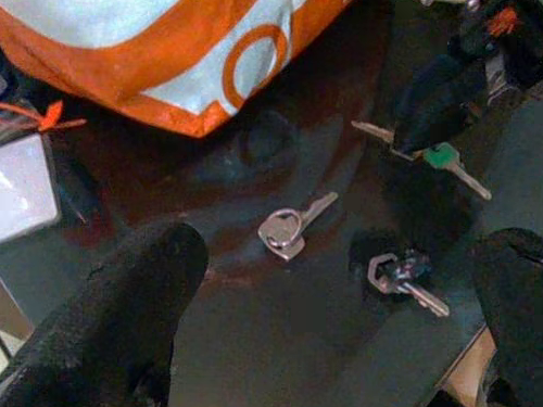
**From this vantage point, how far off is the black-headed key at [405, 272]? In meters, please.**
Maybe 0.222 m.

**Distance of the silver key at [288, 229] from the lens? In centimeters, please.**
That's 25.0 cm.

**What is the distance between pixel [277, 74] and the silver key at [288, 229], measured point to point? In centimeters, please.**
Estimated: 13.6 cm.

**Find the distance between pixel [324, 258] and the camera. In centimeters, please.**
Approximately 24.3 cm.

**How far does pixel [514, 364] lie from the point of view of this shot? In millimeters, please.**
It's 80 mm away.

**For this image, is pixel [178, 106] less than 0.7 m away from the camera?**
Yes.

